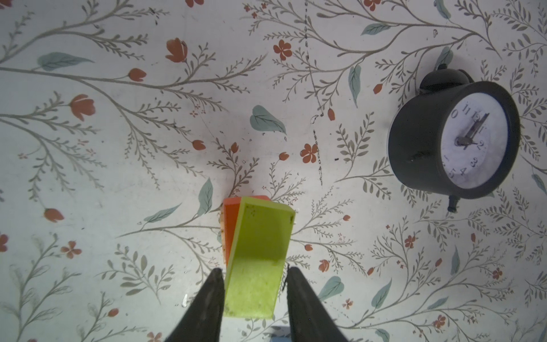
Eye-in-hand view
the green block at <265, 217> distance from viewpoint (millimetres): 104
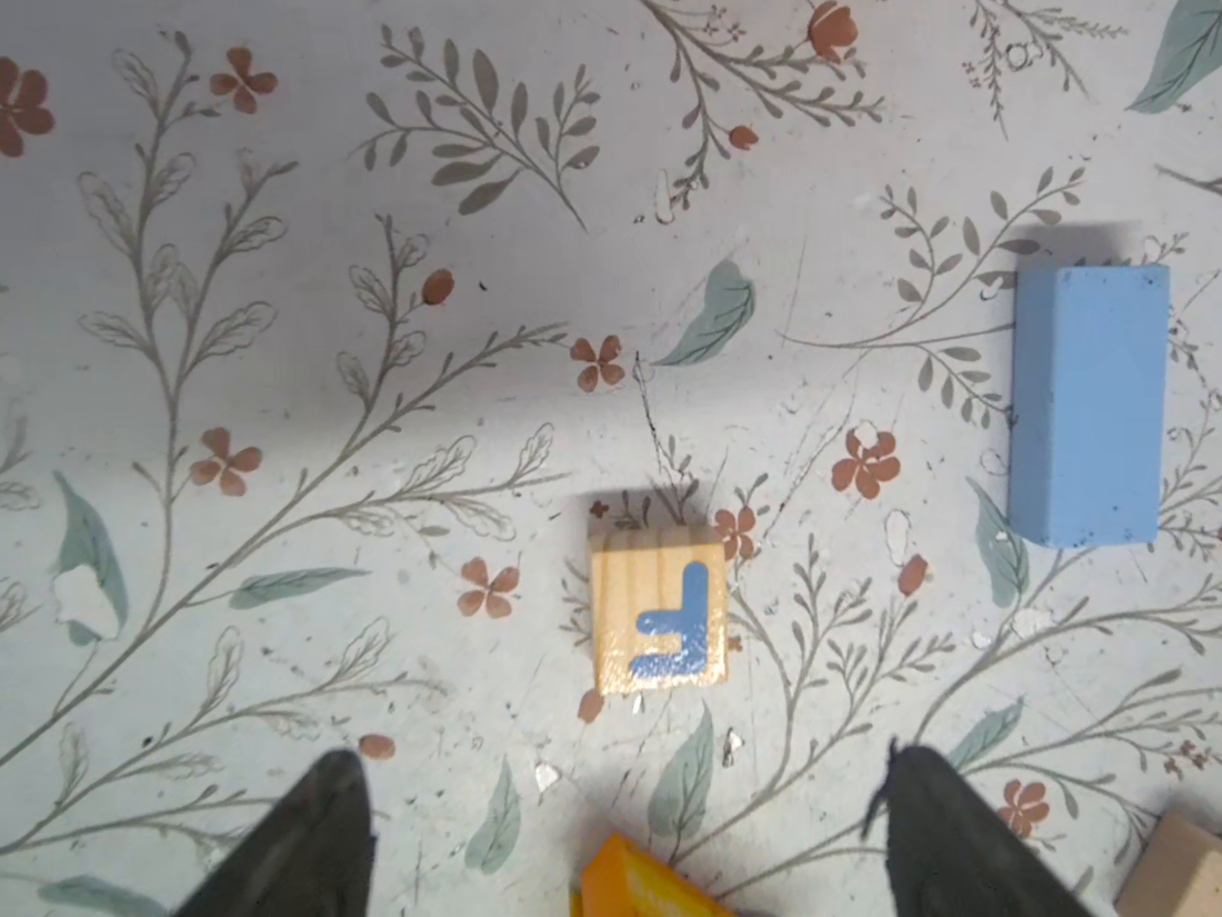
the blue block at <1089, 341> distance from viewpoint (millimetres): 169
